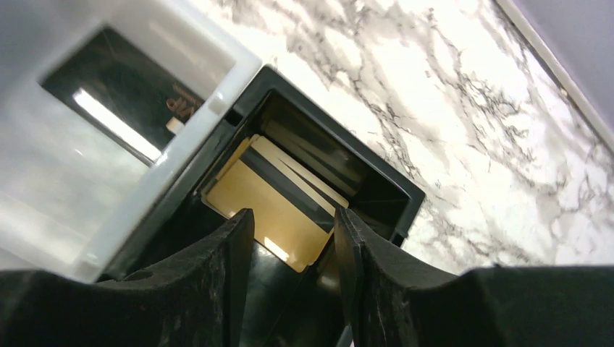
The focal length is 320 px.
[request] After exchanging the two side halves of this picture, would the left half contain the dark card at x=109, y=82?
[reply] no
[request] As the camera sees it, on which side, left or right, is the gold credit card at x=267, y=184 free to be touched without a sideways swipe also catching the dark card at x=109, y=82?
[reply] right
